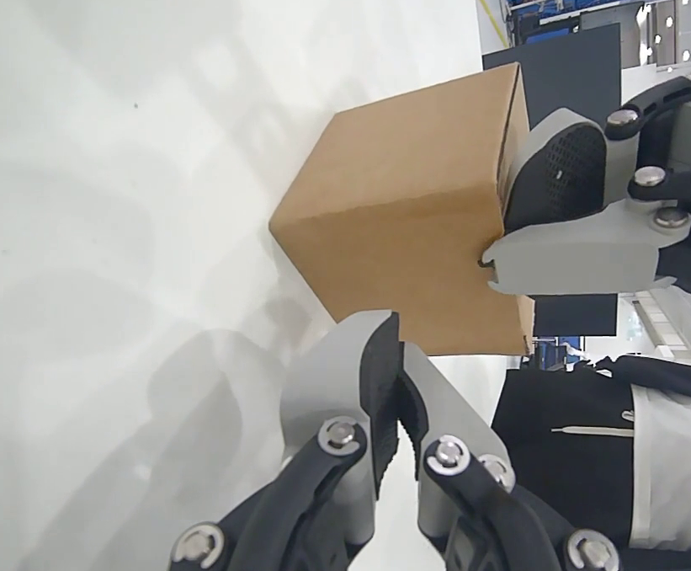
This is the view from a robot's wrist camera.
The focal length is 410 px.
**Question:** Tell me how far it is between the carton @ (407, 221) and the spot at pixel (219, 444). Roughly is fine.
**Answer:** About 10 cm.

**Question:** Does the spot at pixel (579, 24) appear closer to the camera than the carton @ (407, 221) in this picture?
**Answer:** No

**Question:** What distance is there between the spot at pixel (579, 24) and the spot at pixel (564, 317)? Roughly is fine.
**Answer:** Roughly 694 cm in a straight line.

